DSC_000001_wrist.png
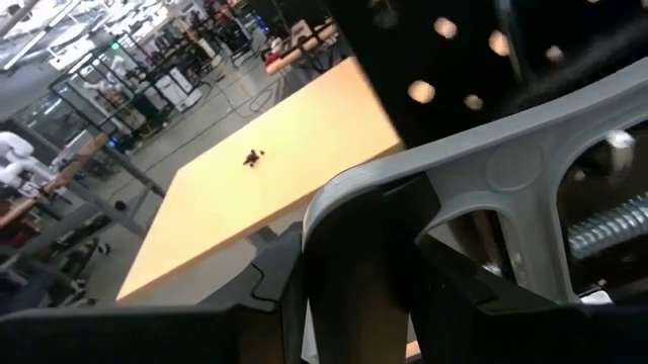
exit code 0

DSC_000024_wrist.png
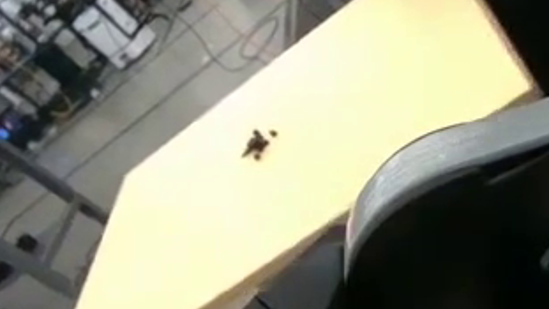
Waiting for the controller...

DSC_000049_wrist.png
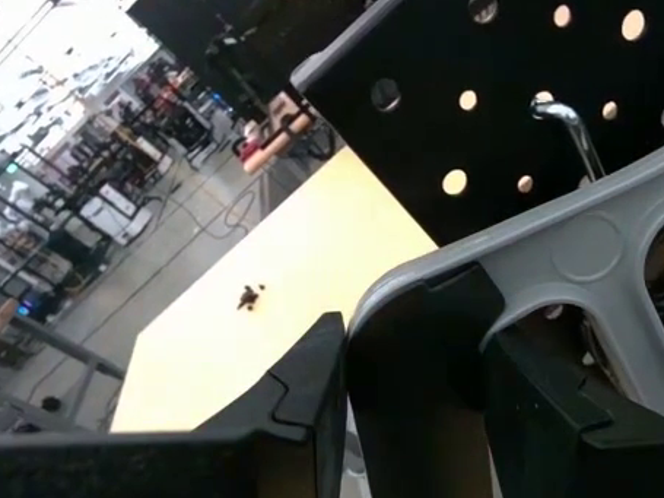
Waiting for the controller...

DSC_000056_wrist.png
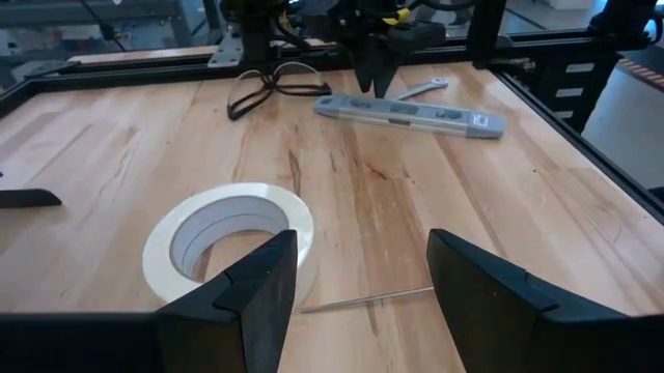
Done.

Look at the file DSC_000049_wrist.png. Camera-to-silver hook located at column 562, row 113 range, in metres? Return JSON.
{"estimate_m": 0.10}
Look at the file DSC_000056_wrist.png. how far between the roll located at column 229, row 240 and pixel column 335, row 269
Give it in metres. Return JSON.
{"estimate_m": 0.09}
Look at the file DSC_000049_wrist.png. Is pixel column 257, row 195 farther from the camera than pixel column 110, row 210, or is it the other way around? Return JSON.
{"estimate": "pixel column 110, row 210"}
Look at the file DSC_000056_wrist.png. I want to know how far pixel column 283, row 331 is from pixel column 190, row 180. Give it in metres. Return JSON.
{"estimate_m": 0.29}
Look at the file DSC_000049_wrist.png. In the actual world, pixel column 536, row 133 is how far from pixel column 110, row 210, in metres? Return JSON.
{"estimate_m": 4.88}
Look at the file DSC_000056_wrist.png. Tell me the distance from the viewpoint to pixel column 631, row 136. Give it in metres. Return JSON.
{"estimate_m": 1.83}
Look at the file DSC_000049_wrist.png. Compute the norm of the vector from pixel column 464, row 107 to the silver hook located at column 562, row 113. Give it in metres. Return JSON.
{"estimate_m": 0.02}
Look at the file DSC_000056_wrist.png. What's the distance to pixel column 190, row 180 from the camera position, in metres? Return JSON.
{"estimate_m": 0.34}
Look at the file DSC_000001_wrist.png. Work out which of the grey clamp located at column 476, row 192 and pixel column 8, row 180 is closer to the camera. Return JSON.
{"estimate": "grey clamp located at column 476, row 192"}
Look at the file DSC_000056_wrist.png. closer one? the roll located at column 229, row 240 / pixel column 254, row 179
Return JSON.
{"estimate": "roll located at column 229, row 240"}
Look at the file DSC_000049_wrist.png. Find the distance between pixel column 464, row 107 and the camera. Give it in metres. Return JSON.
{"estimate_m": 0.10}
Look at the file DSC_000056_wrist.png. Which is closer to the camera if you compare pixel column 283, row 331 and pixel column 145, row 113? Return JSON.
{"estimate": "pixel column 283, row 331"}
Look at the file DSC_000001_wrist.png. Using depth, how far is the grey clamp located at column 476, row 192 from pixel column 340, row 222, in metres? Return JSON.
{"estimate_m": 0.04}
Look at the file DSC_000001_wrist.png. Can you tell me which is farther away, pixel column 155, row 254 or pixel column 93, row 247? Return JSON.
{"estimate": "pixel column 93, row 247"}
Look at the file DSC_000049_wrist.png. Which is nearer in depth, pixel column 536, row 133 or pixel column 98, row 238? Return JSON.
{"estimate": "pixel column 536, row 133"}
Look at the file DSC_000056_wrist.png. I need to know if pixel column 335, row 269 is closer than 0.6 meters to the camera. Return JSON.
{"estimate": true}
